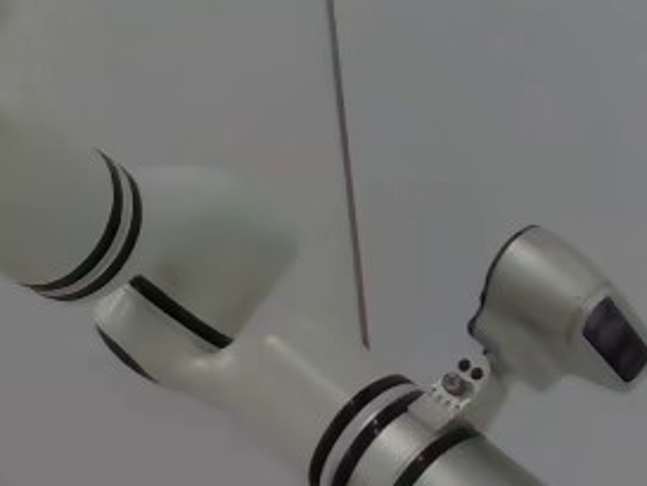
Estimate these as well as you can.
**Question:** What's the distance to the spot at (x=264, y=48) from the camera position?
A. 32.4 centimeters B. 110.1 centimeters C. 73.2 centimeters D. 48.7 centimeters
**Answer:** C.

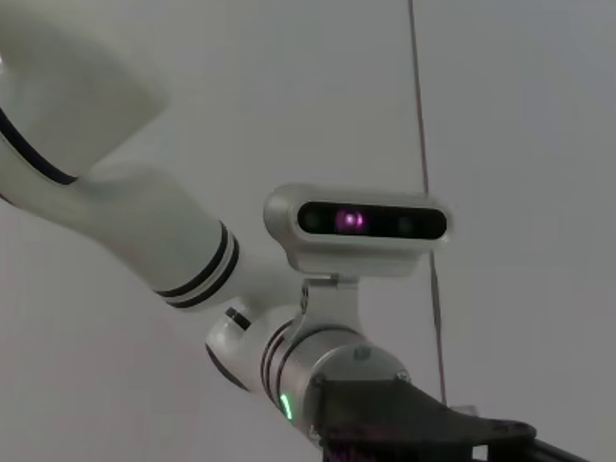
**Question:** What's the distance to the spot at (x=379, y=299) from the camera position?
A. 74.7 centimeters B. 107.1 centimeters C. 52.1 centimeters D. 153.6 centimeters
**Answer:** A.

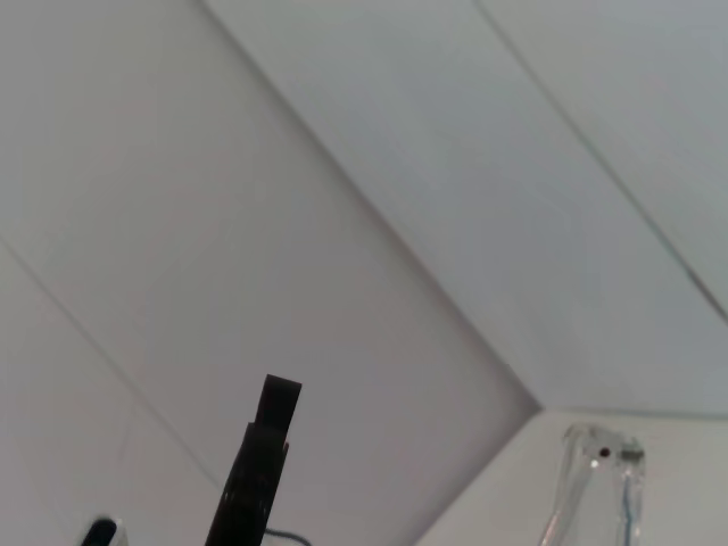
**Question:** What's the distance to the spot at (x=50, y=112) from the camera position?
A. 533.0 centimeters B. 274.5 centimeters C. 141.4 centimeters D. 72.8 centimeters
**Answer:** D.

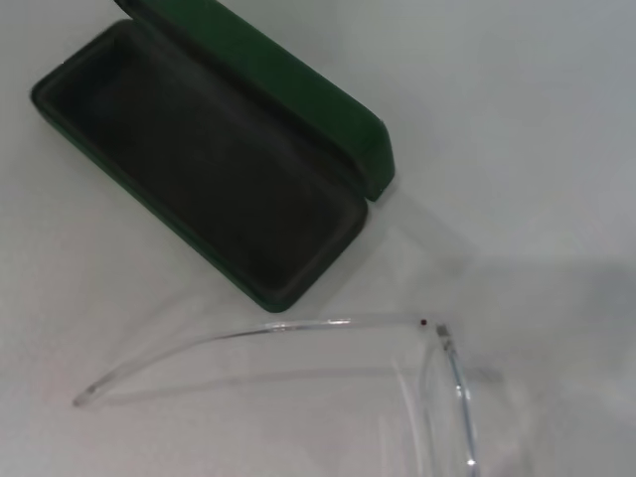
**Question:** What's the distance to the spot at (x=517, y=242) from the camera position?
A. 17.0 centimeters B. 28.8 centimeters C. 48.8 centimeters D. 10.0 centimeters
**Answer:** B.

